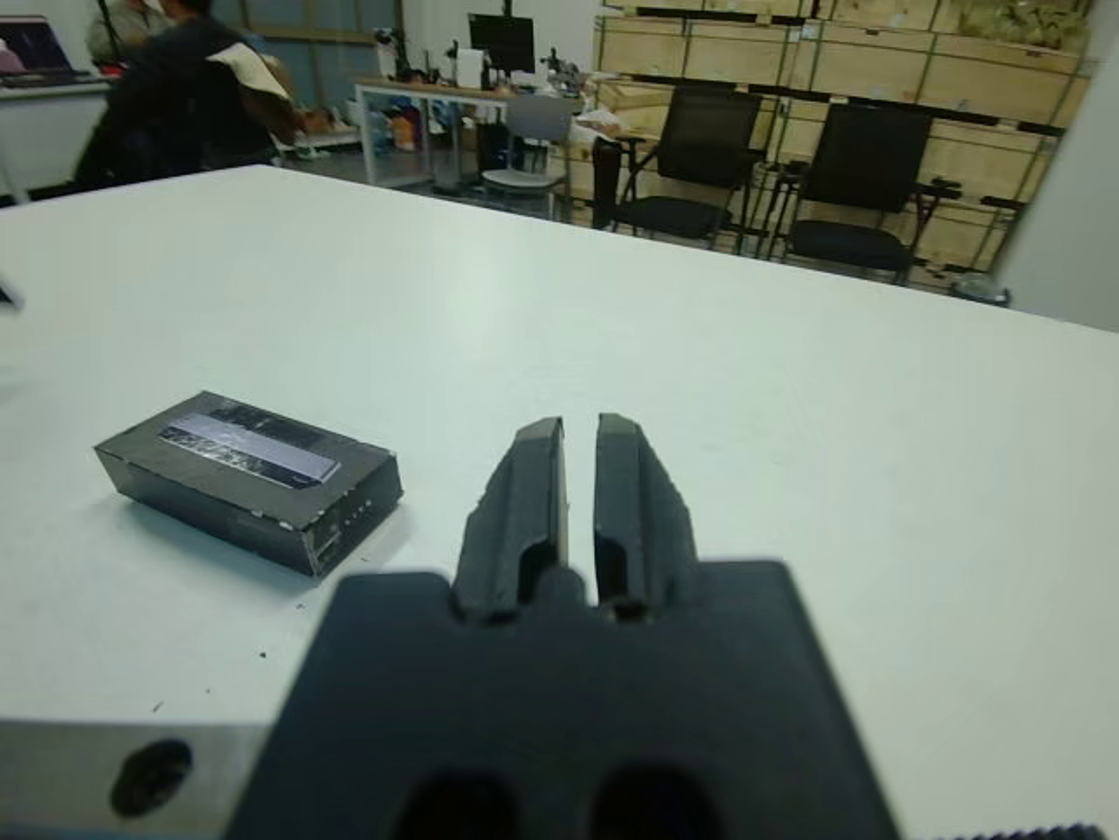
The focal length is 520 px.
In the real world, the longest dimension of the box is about 0.124 m.
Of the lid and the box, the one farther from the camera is the lid.
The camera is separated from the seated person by 1.757 m.
